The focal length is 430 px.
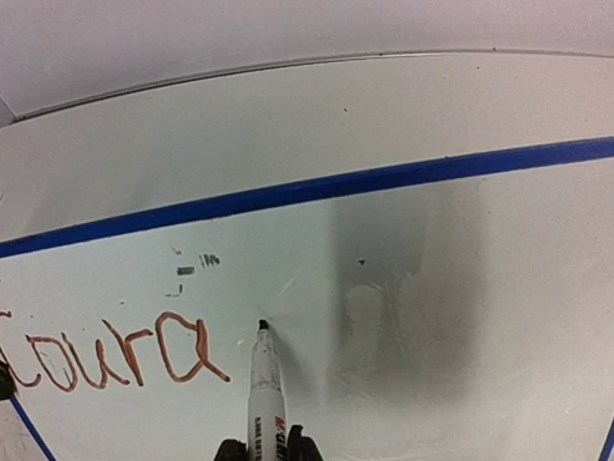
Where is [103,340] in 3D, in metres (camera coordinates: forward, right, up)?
(0.152, -0.079, -0.043)

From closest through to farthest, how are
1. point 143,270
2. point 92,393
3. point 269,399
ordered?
point 269,399
point 143,270
point 92,393

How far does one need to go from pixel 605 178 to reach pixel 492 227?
0.042 m

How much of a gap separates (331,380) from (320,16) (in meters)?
0.490

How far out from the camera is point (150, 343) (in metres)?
0.149

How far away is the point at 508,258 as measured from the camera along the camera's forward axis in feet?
0.410

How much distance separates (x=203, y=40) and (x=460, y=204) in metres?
0.545

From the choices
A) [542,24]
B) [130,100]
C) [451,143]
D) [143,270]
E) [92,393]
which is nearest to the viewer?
[143,270]

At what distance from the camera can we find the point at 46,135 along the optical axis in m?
0.591

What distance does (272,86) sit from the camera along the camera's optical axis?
51.1cm

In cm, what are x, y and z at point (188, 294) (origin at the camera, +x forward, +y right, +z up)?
(13.9, -3.9, -2.1)

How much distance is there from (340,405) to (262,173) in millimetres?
304

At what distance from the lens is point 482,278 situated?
0.128m

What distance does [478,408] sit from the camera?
148 mm

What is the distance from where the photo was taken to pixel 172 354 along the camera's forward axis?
0.149 metres

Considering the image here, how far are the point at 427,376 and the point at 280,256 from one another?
0.228 feet

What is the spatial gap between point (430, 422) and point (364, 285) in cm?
6.8

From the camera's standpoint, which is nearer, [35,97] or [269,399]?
[269,399]

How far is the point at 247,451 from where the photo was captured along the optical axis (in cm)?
8.2

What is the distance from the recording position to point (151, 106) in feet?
1.815

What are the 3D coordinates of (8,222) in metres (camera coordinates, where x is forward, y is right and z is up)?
(0.481, -0.400, 0.014)

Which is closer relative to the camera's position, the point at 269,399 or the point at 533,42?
the point at 269,399

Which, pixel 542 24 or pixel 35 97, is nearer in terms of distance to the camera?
pixel 542 24
